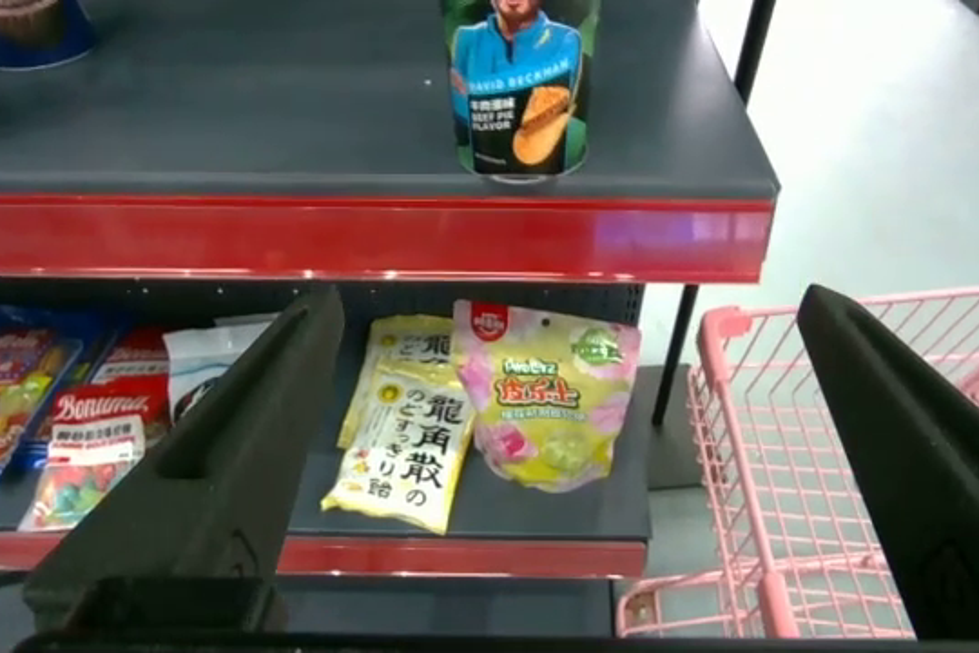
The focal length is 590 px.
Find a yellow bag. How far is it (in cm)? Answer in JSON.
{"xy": [405, 436], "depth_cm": 64.2}
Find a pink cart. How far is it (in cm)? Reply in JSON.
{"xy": [775, 601], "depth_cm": 34.7}
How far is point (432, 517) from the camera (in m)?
0.599
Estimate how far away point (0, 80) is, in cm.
37.0
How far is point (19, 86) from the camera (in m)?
0.362
